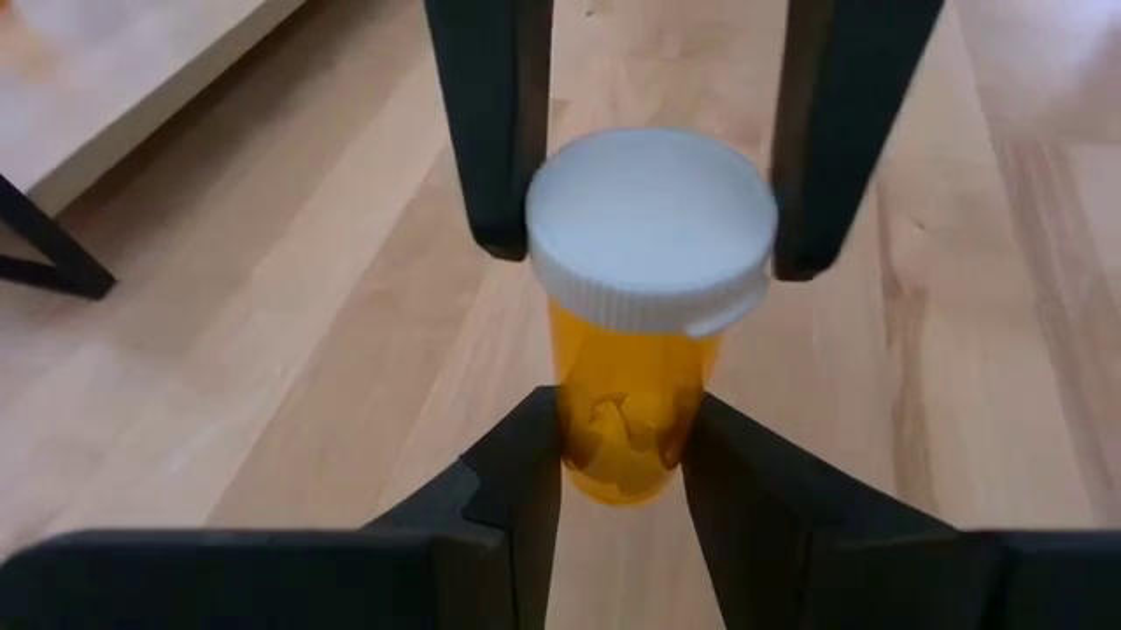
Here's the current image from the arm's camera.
The width of the white cap near column 652, row 212 is 24mm.
